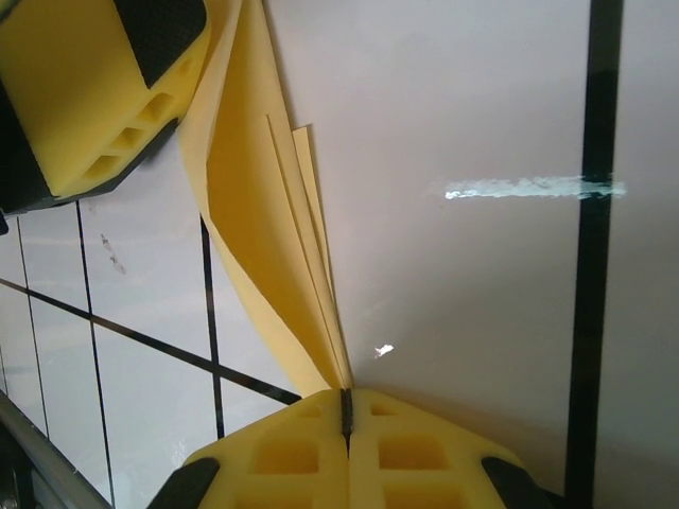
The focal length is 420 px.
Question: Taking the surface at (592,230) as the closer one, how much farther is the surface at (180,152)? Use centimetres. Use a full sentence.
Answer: The front-to-back separation from the surface at (592,230) back to the surface at (180,152) is 6.3 centimetres.

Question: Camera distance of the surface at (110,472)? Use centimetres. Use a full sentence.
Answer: The camera's distance to the surface at (110,472) comes out to 20.8 centimetres.

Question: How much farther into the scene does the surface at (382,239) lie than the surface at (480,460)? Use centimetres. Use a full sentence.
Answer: Subtracting the depth of the surface at (480,460) from that of the surface at (382,239) gives 2.3 centimetres.

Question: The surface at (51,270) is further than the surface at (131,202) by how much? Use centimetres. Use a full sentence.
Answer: From the viewpoint, the surface at (51,270) is farther than the surface at (131,202) by approximately 7.0 centimetres.

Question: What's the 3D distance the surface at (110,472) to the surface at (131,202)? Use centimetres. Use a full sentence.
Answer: distance from the surface at (110,472) to the surface at (131,202) is roughly 14.4 centimetres

